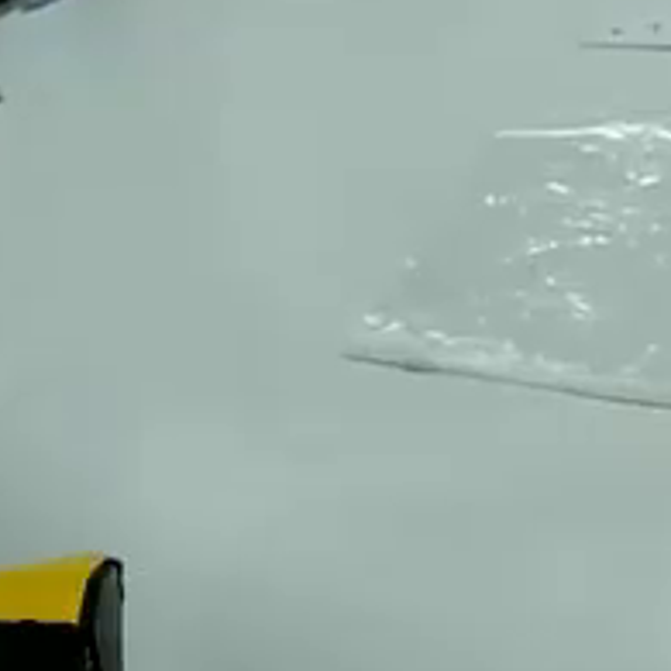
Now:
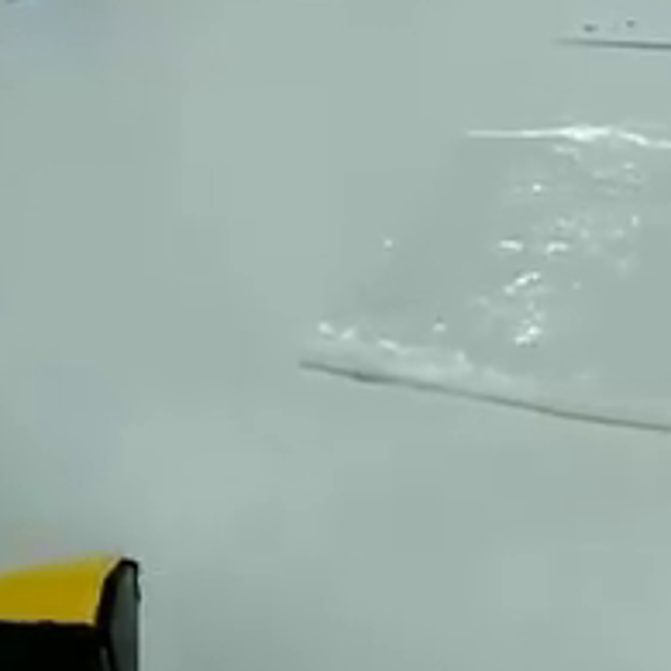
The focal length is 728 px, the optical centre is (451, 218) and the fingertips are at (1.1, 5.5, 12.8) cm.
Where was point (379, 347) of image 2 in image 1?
[426, 338]
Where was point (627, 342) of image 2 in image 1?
[668, 330]
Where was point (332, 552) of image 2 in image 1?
[372, 542]
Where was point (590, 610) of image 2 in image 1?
[630, 595]
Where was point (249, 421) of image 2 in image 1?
[287, 416]
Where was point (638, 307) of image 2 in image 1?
out of view
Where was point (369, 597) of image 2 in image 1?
[411, 585]
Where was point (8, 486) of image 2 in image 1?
[29, 494]
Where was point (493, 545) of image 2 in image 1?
[540, 530]
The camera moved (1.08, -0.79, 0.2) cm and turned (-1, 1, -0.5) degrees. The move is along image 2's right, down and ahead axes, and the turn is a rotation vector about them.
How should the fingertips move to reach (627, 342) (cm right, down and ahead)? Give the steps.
Match in image 1: (668, 330)
Lens distortion: too large to triangulate
Depth by eye ≈ 28.5 cm
Right of the camera ≈ 7.1 cm
Down from the camera ≈ 5.0 cm
Offset = (right, down, depth) − fingertips = (7.1, 5.0, 28.5) − (1.1, 5.5, 12.8) = (6.0, -0.5, 15.7) cm
Between the fingers? no
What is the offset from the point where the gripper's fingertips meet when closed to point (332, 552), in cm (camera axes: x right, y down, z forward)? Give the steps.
Match in image 1: (372, 542)
Lens distortion: too large to triangulate
Depth by eye ≈ 22.2 cm
Right of the camera ≈ -4.0 cm
Down from the camera ≈ 11.1 cm
Offset = (right, down, depth) − fingertips = (-4.0, 11.1, 22.2) − (1.1, 5.5, 12.8) = (-5.1, 5.6, 9.4) cm
Between the fingers? no
